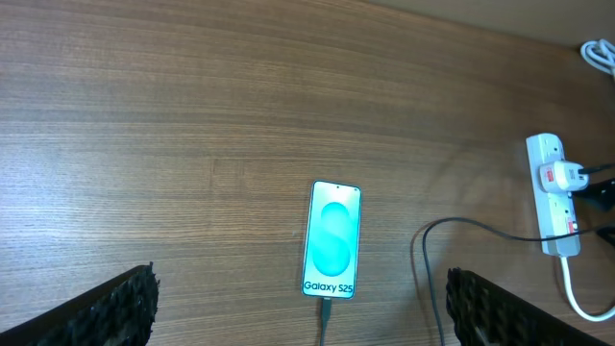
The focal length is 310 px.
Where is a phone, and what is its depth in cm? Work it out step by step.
Position in the image: (333, 219)
Edge pixels: (327, 296), (337, 184)
Size in pixels = sqrt((337 - 327)**2 + (296 - 184)**2) = 112 px
True size ~ 14.3 cm
Depth = focal length * true size / size in pixels = 310 * 14.3 / 112 = 39.6 cm
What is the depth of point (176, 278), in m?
0.349
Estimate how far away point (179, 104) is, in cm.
39.2
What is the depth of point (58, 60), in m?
0.363
